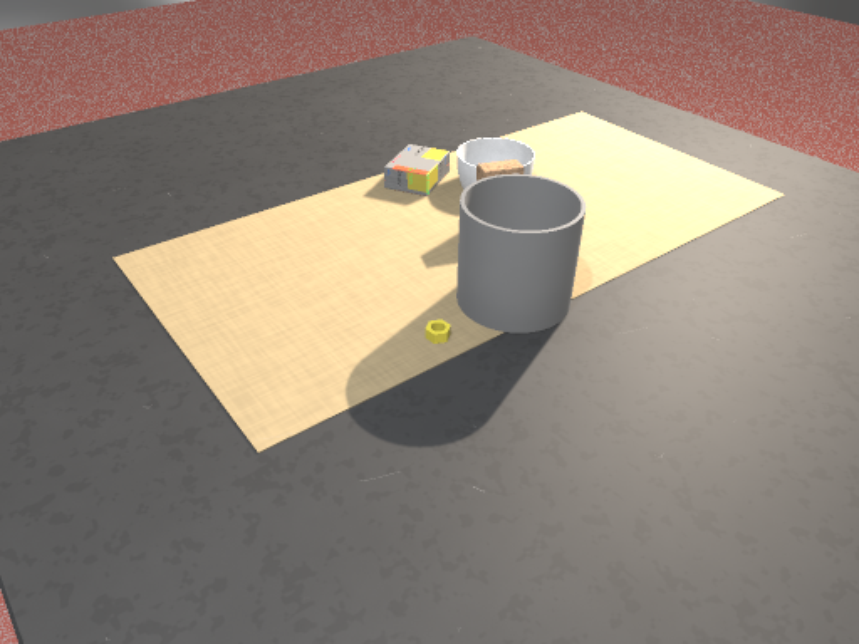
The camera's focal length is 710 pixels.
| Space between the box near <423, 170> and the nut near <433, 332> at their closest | 20.3 centimetres |
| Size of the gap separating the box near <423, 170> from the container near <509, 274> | 13.4 centimetres |
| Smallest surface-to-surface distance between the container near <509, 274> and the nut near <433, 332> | 2.3 centimetres |
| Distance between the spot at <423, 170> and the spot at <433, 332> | 22.9 centimetres |
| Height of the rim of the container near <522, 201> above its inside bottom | 7.8 centimetres |
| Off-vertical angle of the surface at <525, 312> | 0 degrees |
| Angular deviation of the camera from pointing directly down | 53 degrees |
